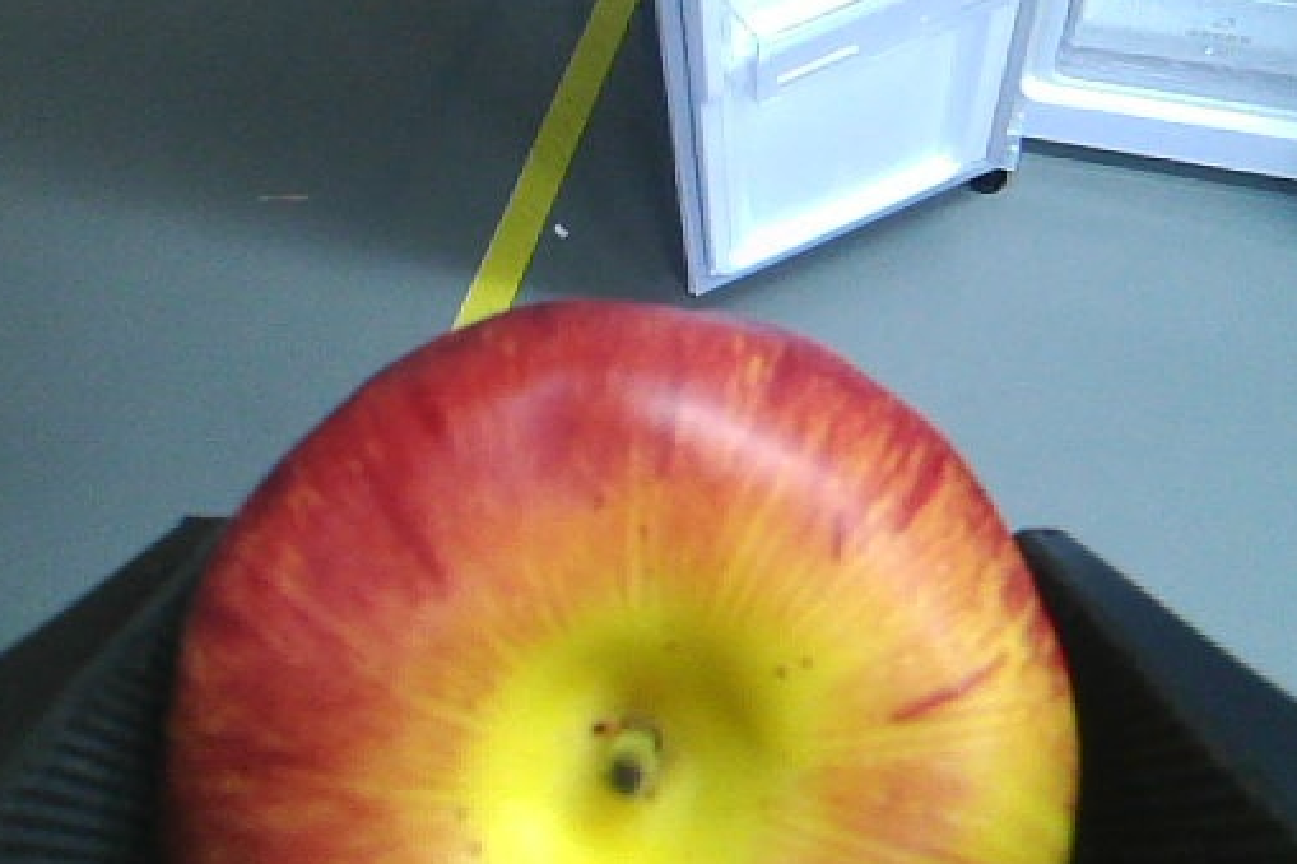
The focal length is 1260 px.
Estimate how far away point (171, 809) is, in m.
0.09
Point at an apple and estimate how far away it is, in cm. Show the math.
Pixel: (625, 635)
Edge pixels: (184, 628), (1051, 628)
Size in pixels = 1051 - 184 = 867 px
True size ≈ 6.6 cm
Depth = focal length × true size / size in pixels = 1260 × 6.6 / 867 = 9.6 cm
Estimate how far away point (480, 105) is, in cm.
159.0
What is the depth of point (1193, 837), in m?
0.08
